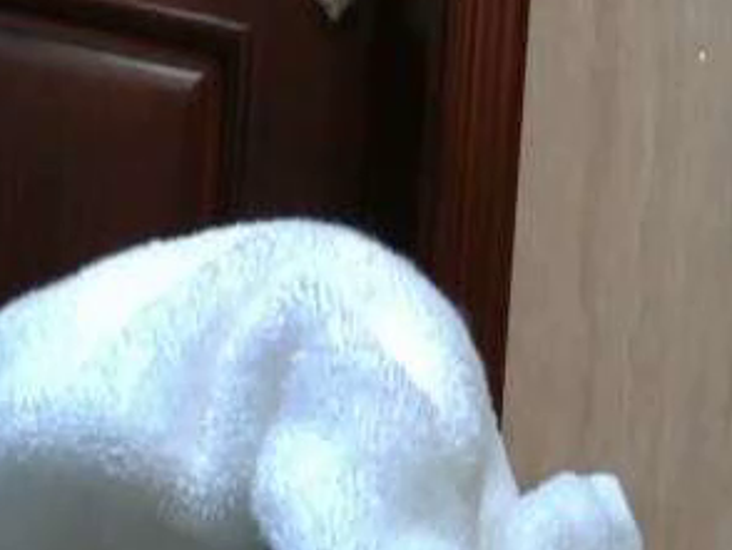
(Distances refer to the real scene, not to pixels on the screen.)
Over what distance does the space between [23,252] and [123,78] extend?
0.129 m

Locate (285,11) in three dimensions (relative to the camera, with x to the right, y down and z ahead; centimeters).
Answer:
(-6.7, -16.5, 69.1)

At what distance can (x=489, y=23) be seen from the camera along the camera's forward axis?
62.6cm

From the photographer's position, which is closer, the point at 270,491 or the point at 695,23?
the point at 270,491

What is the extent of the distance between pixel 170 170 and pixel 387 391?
1.690 feet

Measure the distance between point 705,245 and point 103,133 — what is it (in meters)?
0.512

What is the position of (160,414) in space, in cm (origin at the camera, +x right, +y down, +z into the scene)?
(-4.6, 2.3, 18.0)

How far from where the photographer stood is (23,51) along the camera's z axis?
2.036 feet

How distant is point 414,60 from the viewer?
666 millimetres

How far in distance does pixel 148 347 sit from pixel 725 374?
65.6cm

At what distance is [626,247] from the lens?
2.272ft

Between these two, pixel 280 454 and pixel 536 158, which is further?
pixel 536 158

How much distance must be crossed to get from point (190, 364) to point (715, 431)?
646 millimetres

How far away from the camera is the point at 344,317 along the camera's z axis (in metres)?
0.181

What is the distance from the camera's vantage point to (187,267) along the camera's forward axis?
7.57 inches

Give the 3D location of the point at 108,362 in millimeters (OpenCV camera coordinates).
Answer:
(-59, 15, 184)

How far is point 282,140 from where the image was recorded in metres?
0.688

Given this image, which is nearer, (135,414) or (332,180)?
(135,414)

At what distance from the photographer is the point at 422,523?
0.175 metres

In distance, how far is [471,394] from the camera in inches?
7.31

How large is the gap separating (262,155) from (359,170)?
85 millimetres
